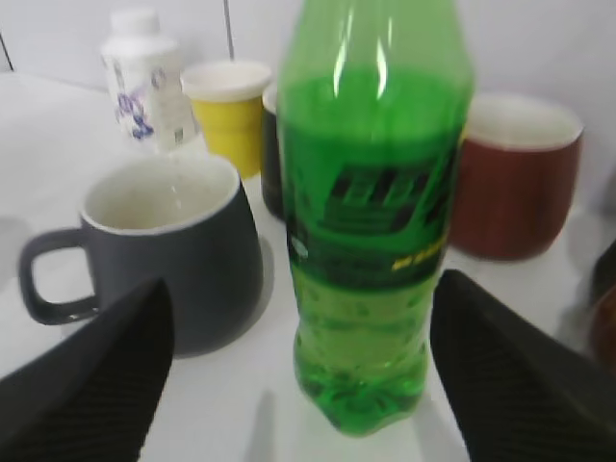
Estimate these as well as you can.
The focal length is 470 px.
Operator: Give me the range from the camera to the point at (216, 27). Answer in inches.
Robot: 18.2 inches
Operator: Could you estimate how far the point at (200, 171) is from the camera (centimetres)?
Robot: 25.8 centimetres
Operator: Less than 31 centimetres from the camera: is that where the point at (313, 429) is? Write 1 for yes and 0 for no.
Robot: 1
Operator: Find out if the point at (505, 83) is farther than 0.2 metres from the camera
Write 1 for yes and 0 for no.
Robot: 1
